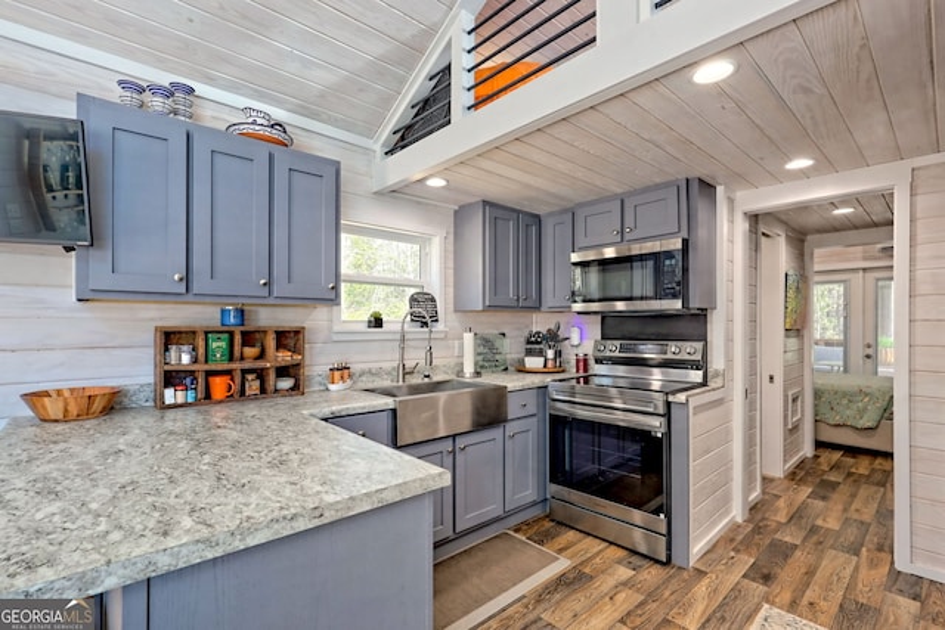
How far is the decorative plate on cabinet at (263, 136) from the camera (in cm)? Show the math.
Opposite edges: (227, 126), (292, 142)
Actual span ≈ 32.7 cm
Span in the image = sqrt((292 - 227)^2 + (142 - 126)^2) = 67 px
Focal length ≈ 450 px
Depth = focal length * actual span / span in the image = 450 * 32.7 / 67 = 219.6 cm
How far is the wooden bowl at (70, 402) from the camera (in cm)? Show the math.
Opposite edges: (20, 398), (120, 392)
Actual span ≈ 38.7 cm
Span in the image = sqrt((120 - 20)^2 + (398 - 392)^2) = 100 px
Depth = focal length * actual span / span in the image = 450 * 38.7 / 100 = 174.2 cm
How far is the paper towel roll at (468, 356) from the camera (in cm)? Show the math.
Opposite edges: (469, 329), (468, 377)
Actual span ≈ 34.3 cm
Span in the image = sqrt((469 - 468)^2 + (377 - 329)^2) = 48 px
Depth = focal length * actual span / span in the image = 450 * 34.3 / 48 = 321.6 cm
